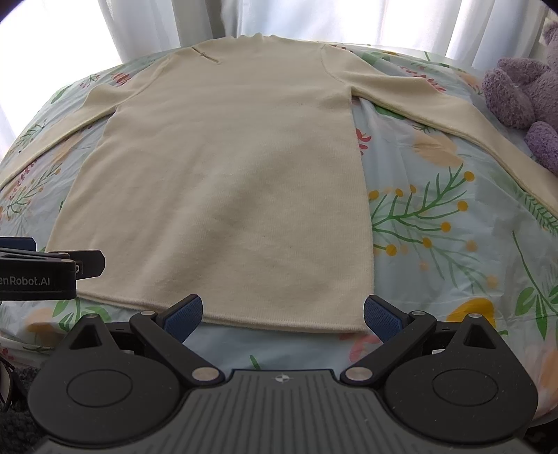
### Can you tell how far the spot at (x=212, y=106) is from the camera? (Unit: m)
about 0.330 m

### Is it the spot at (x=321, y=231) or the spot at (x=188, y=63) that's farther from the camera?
the spot at (x=188, y=63)

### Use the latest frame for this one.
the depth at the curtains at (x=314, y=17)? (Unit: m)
about 0.446 m

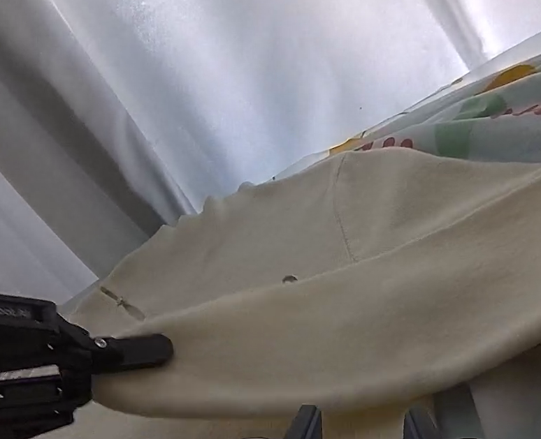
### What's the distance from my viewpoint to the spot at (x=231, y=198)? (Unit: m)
about 0.496 m

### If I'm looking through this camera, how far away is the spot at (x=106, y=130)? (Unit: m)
about 0.537 m

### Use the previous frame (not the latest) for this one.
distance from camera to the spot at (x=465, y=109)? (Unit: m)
about 0.305 m

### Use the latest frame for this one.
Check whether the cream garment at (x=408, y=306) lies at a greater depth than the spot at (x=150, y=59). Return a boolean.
false

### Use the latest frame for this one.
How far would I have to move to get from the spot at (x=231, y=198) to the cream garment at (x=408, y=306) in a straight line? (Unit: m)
about 0.298 m

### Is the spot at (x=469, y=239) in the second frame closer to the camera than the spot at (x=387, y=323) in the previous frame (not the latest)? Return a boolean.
false

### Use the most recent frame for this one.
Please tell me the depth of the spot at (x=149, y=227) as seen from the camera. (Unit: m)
about 0.600 m

